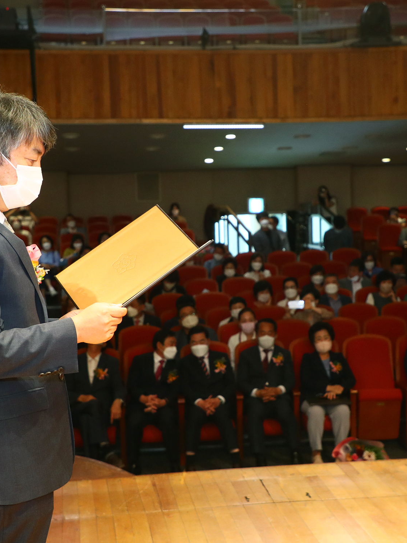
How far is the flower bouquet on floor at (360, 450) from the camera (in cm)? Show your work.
Opposite edges: (332, 454), (386, 452)
Actual size ≈ 36.2 cm
Apparent size = √((386 - 332)² + (454 - 452)²) = 54 px
Focal length ≈ 620 px
Depth = focal length × actual size / apparent size = 620 × 36.2 / 54 = 415.6 cm
